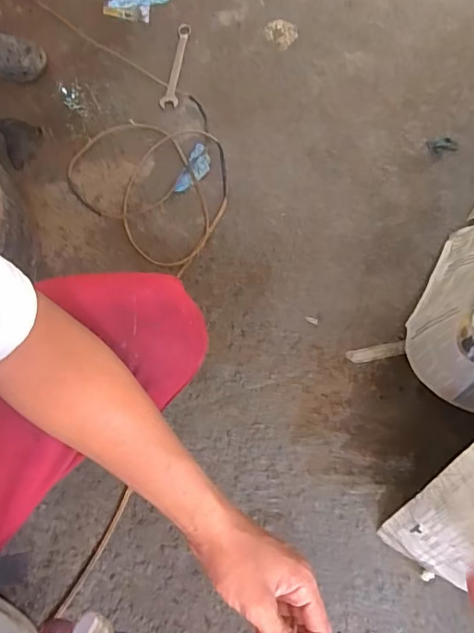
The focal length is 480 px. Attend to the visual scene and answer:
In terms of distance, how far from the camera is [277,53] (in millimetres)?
1175

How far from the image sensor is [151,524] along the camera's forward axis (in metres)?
0.758

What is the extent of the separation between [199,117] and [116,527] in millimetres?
857

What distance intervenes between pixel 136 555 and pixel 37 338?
1.624 ft

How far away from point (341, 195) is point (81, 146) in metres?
0.567

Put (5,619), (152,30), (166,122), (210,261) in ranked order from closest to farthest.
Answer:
1. (5,619)
2. (210,261)
3. (166,122)
4. (152,30)

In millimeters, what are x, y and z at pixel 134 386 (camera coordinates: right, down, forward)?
(-90, 61, 416)

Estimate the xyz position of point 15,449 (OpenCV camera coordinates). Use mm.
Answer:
(-209, 125, 443)

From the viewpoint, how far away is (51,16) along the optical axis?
3.852 ft

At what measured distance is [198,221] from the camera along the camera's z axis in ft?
3.177

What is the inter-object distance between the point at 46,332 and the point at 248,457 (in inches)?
19.71

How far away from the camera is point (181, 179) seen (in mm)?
998

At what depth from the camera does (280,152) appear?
1.038 metres

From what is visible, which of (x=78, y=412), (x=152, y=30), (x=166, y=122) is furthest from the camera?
(x=152, y=30)

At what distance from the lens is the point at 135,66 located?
44.59 inches

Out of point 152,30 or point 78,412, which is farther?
point 152,30

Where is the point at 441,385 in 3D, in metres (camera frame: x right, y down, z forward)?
(0.309, 0.103, 0.750)

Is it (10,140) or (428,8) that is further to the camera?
(428,8)

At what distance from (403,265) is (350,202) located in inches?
6.81

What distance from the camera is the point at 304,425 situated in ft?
2.741

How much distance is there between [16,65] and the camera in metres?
1.049

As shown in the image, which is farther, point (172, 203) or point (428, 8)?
point (428, 8)

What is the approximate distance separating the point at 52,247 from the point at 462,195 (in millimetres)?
857
